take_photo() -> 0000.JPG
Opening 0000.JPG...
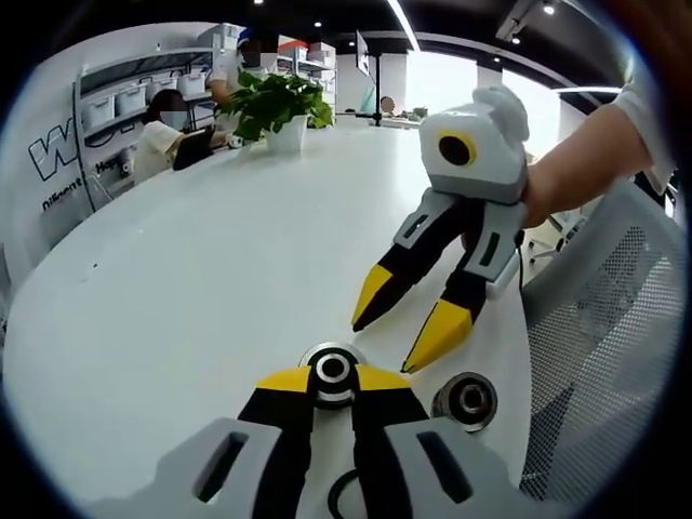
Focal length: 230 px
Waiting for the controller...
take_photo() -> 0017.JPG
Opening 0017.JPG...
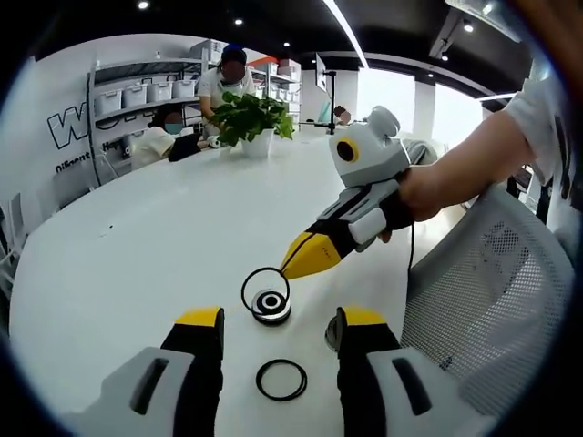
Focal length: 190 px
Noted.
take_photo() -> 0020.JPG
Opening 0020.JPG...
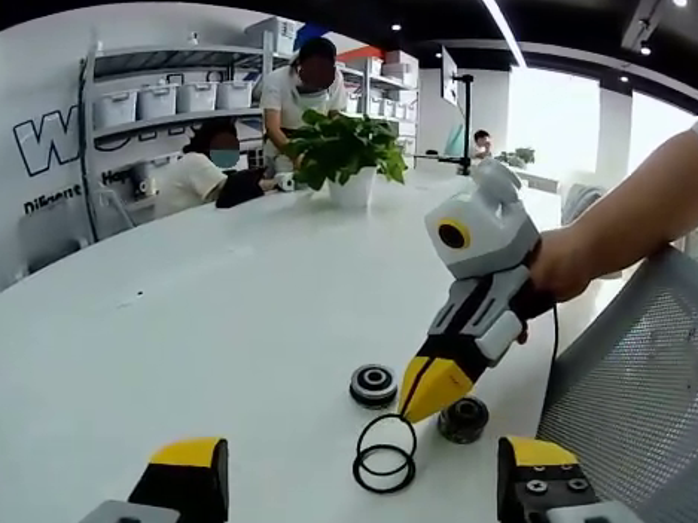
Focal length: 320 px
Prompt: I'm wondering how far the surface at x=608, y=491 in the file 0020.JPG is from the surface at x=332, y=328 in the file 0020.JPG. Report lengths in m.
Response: I get 0.333 metres.

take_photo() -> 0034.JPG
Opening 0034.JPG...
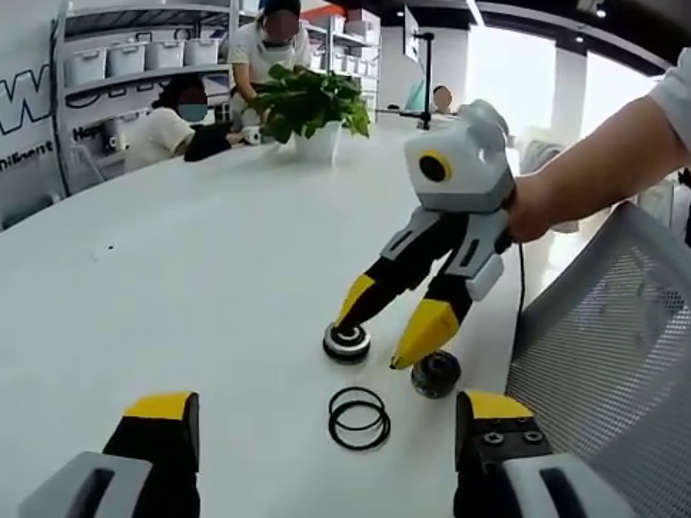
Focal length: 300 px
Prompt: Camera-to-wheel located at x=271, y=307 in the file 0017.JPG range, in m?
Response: About 0.186 metres from the camera.

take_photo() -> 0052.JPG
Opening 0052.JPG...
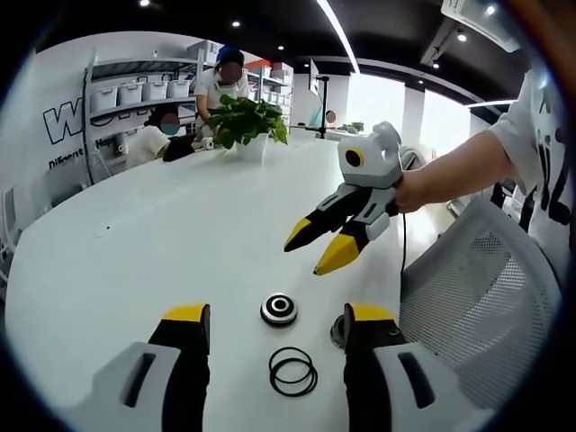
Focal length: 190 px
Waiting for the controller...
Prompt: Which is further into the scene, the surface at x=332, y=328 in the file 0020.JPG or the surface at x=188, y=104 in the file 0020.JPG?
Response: It would be the surface at x=188, y=104 in the file 0020.JPG.

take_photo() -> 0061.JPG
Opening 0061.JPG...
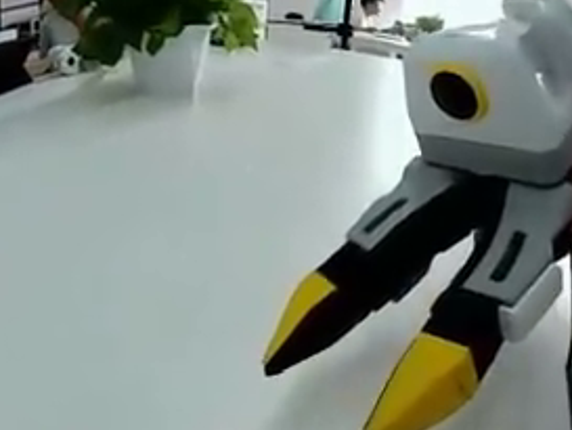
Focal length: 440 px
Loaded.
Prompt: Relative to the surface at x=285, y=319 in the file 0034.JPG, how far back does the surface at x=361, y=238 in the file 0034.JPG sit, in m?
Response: by 0.159 metres

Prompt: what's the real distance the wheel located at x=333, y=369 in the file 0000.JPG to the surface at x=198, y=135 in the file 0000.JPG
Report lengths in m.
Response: Looks like 1.008 metres.

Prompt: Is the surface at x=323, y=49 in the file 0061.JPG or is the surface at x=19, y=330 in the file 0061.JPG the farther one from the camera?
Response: My answer is the surface at x=323, y=49 in the file 0061.JPG.

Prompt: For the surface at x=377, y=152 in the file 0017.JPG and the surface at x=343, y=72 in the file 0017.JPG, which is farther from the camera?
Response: The surface at x=343, y=72 in the file 0017.JPG.

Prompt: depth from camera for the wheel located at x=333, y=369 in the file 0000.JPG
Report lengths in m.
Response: Depth: 0.125 metres.

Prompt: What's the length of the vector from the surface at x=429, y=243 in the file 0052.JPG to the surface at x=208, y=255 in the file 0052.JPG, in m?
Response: About 2.134 metres apart.

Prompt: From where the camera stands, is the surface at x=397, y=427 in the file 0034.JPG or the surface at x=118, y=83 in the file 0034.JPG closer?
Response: The surface at x=397, y=427 in the file 0034.JPG is nearer.

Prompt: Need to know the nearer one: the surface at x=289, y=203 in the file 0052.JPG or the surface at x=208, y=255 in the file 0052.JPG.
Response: The surface at x=208, y=255 in the file 0052.JPG is nearer.

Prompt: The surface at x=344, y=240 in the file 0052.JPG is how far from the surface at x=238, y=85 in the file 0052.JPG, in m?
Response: Estimated: 1.504 metres.

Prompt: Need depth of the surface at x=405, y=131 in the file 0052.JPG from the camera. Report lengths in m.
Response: Roughly 3.915 metres.

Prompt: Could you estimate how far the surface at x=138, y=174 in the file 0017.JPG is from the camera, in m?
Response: Approximately 0.705 metres.

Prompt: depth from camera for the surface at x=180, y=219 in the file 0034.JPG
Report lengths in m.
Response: Maybe 0.517 metres.

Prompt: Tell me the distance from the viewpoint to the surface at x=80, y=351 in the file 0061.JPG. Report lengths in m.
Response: It's roughly 0.210 metres from the lens.

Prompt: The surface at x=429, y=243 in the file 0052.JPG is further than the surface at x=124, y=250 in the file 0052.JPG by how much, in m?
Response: My estimate is 1.339 metres.

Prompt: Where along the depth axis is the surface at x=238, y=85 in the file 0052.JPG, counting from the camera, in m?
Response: It's roughly 1.176 metres from the lens.

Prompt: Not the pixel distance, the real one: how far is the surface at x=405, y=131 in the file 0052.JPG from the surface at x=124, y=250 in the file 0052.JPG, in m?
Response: Roughly 5.561 metres in a straight line.

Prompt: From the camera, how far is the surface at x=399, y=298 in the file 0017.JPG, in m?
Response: I'd say 0.214 metres.

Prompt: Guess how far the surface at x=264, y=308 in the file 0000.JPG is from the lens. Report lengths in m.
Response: 0.184 metres, roughly.

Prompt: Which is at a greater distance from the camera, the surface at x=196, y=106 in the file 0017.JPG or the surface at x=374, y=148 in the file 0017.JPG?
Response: The surface at x=196, y=106 in the file 0017.JPG is farther.

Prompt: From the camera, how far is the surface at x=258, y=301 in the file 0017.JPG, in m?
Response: 0.194 metres, roughly.

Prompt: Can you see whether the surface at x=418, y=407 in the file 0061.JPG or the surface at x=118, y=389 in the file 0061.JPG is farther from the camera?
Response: Farther: the surface at x=118, y=389 in the file 0061.JPG

